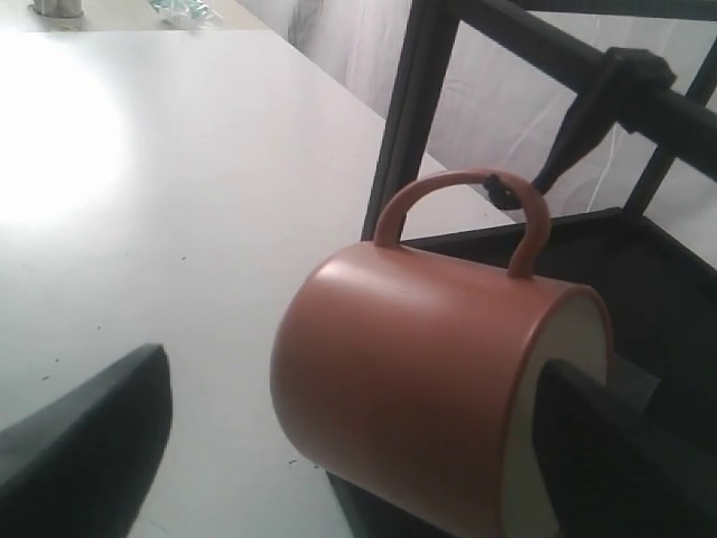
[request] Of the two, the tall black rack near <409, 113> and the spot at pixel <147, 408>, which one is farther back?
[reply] The tall black rack near <409, 113>.
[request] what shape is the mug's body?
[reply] a rounded cylinder
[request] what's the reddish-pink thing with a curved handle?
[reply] it's a mug.
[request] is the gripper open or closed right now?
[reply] the gripper is open, with its two fingers spread apart.
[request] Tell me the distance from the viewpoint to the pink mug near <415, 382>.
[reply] 14.8 cm.
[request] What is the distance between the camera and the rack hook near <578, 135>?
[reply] 14.6 cm.
